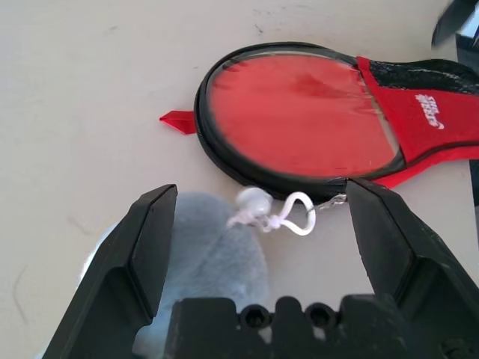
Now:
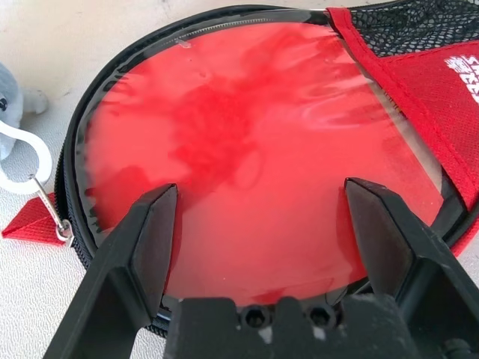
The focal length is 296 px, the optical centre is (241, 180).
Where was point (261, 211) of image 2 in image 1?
[292, 147]
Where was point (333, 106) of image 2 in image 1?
[341, 114]
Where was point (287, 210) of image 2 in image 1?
[305, 150]
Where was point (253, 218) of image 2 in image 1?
[287, 149]
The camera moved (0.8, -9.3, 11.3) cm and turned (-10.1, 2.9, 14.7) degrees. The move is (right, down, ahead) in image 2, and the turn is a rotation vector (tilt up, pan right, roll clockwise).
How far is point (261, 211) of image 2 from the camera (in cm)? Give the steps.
In image 1: (292, 147)
Lens distortion: small
With the camera's turn undone = (292, 147) rotated by (10.1, -2.9, -14.7) degrees = (261, 83)
Disparity in y = 83 − 211 = -128 px
Pixels from centre = 83 − 180 = -97 px
Depth = (focal length × move down − pixels from centre × move ahead) / disparity = (296 × (-9.3) − (-97) × 11.3) / (-128) = (-2752.8 − (-1096.1)) / (-128) = -1656.7 / (-128) = 12.9 cm
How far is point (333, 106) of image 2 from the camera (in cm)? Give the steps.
In image 1: (341, 114)
Lens distortion: small
With the camera's turn undone = (341, 114) rotated by (10.1, -2.9, -14.7) degrees = (303, 35)
Disparity in y = 35 − 106 = -71 px
Pixels from centre = 35 − 180 = -145 px
Depth = (focal length × move down − pixels from centre × move ahead) / disparity = (296 × (-9.3) − (-145) × 11.3) / (-71) = (-2752.8 − (-1638.5)) / (-71) = -1114.3 / (-71) = 15.7 cm
